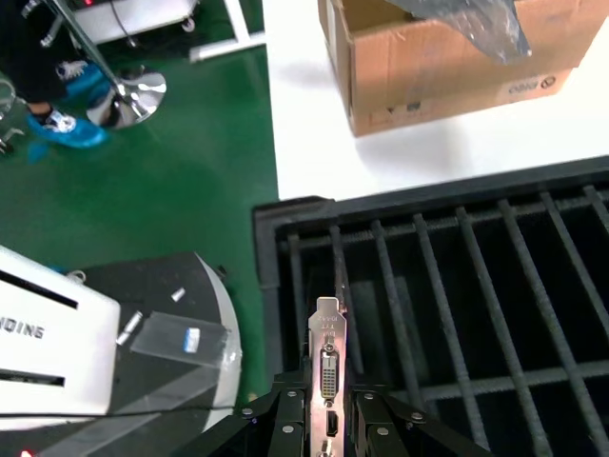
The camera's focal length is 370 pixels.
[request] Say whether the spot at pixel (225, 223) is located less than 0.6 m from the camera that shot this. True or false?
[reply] False.
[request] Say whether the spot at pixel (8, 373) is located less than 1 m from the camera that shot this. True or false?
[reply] True.
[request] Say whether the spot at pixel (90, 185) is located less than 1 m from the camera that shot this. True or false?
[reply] False.
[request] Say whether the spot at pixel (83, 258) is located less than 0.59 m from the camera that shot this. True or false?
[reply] False.
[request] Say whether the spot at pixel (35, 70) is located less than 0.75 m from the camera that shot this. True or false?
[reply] False.
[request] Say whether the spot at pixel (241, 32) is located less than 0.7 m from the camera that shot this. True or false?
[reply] False.
